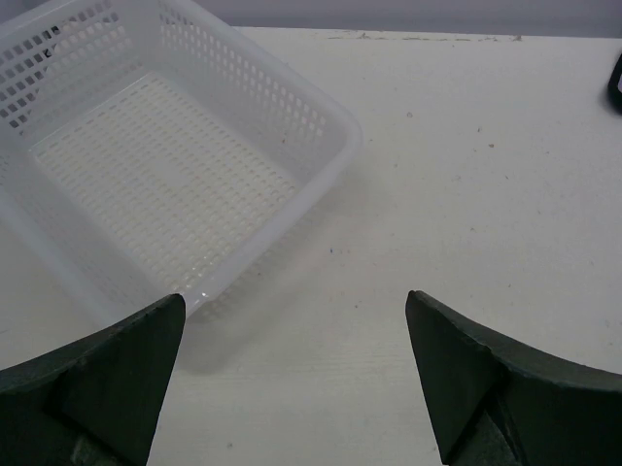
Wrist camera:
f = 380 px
Question: Which is farther from the spot the photo was taken from, the spot at pixel [598, 168] or the spot at pixel [380, 414]?
Answer: The spot at pixel [598, 168]

Question: Along the viewing direction, how far away is the spot at pixel [15, 214]?
Answer: ~0.291 meters

Question: Depth estimate for the spot at pixel [57, 124], please.
Answer: ~0.438 meters

Question: If I'm looking through this camera, how far away is the spot at pixel [407, 426]?
Answer: ~0.330 meters

